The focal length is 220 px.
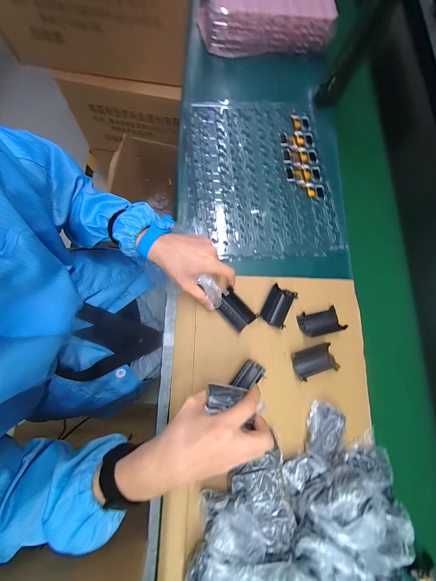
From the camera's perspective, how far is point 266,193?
17.82 inches

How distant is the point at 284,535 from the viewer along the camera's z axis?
0.295 metres

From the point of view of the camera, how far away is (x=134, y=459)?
242 millimetres

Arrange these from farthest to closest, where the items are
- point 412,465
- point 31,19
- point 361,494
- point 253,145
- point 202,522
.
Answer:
point 412,465 > point 31,19 > point 253,145 > point 202,522 > point 361,494

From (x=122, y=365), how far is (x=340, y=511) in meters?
0.429

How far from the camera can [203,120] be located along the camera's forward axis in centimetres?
48.0

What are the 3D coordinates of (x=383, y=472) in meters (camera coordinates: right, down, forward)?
(0.251, 0.276, 0.329)

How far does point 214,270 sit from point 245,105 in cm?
42.9

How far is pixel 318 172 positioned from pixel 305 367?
1.357 ft

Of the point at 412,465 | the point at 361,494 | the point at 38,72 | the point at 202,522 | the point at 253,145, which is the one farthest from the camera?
the point at 412,465

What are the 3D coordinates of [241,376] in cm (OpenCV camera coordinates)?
(3.9, 14.3, 36.0)

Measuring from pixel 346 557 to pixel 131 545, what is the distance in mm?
279

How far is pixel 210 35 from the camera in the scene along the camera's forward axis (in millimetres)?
526

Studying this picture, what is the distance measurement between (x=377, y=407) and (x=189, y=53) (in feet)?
4.699

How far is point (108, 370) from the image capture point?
1.470ft

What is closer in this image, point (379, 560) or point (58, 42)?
point (379, 560)

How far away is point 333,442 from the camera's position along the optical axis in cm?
33.3

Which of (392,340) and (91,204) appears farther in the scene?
(392,340)

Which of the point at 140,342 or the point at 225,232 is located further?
the point at 140,342

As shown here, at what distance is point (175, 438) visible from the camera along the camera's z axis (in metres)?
0.245

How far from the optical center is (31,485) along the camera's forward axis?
0.256 m

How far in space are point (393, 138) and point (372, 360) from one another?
2.939ft

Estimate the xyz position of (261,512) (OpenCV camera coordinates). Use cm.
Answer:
(6.1, 31.3, 30.6)
